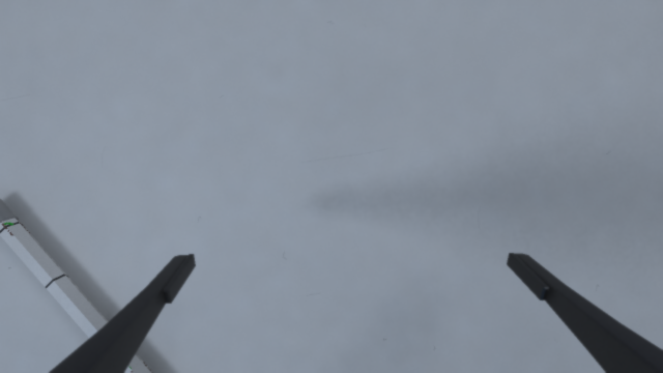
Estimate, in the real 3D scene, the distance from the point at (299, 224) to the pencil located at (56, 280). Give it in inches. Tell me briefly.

Just about 4.5 inches.

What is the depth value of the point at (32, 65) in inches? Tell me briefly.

Around 6.6 inches.

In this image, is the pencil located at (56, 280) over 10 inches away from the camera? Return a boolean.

false

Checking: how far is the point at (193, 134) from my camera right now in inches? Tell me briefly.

About 6.3 inches from the camera.

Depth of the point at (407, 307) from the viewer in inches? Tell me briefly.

Approximately 5.8 inches.

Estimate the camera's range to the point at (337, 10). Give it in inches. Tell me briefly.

The depth is 6.3 inches.

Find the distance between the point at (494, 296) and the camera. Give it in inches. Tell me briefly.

Around 5.7 inches.

